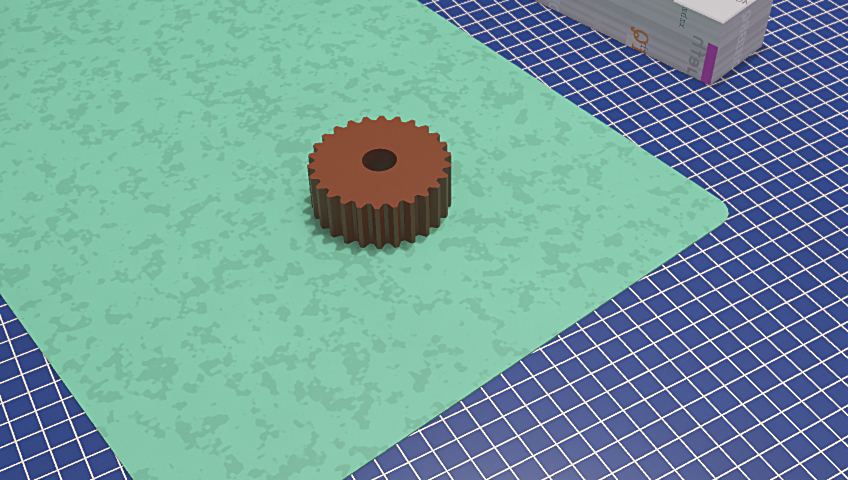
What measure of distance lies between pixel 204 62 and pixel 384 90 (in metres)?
0.096

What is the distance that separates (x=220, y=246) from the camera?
44.6 centimetres

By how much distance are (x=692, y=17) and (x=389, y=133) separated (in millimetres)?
162

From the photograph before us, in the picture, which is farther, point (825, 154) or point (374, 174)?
point (825, 154)

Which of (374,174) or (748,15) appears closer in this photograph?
(374,174)

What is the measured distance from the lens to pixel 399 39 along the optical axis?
554 millimetres

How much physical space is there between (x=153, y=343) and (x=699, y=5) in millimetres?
297

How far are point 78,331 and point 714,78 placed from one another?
319 millimetres

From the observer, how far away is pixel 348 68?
0.537 m

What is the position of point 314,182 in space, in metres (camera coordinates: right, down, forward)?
(-0.046, -0.024, 0.443)

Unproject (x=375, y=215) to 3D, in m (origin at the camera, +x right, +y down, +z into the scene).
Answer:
(-0.020, -0.010, 0.430)

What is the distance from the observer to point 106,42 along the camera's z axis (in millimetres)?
556

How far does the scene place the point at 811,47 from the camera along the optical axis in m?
0.545

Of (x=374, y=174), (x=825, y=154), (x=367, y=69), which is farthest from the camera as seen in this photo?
(x=367, y=69)

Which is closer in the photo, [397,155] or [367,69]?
[397,155]

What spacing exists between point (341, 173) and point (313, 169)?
12mm

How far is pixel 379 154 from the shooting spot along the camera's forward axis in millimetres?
457

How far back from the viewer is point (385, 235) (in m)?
0.443

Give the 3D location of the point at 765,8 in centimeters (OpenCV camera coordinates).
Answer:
(16.8, -11.4, 52.5)

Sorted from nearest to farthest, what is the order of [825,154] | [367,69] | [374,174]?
[374,174] → [825,154] → [367,69]

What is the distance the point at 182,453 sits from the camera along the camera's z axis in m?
0.373

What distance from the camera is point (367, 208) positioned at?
0.432 m

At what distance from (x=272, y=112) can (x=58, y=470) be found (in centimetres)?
20.8
